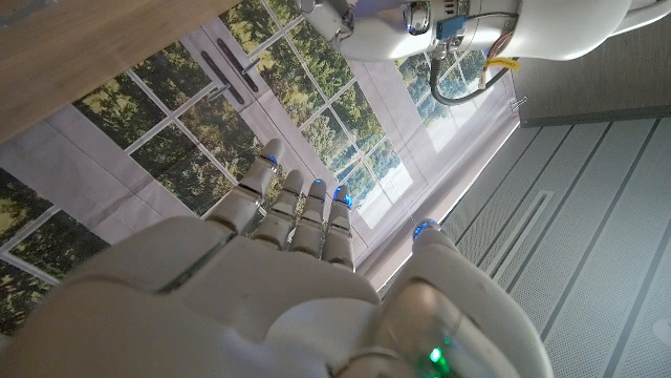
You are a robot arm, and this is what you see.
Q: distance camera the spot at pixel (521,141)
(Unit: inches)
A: 76.5 inches.
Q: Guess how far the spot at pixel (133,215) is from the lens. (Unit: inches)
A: 20.7 inches.
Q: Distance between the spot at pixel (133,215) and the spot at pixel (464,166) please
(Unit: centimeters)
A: 109.6 centimeters.
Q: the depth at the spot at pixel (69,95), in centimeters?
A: 42.4 centimeters.
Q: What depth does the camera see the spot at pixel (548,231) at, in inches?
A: 52.0 inches.
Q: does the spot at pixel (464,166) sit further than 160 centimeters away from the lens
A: No.
